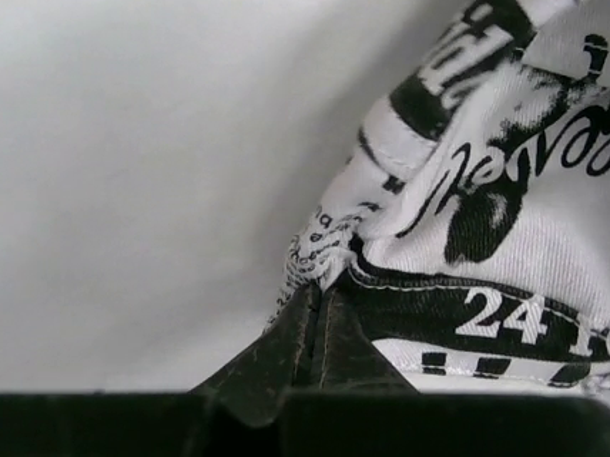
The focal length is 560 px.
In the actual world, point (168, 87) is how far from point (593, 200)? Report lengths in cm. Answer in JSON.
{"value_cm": 12.7}
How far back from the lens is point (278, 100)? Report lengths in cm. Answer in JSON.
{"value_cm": 15.6}
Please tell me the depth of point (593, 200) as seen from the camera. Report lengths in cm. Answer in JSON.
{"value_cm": 15.3}
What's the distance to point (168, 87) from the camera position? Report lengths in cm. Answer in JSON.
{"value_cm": 15.3}
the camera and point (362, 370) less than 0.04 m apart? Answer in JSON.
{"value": false}
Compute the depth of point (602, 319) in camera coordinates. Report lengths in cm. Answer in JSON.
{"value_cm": 15.9}
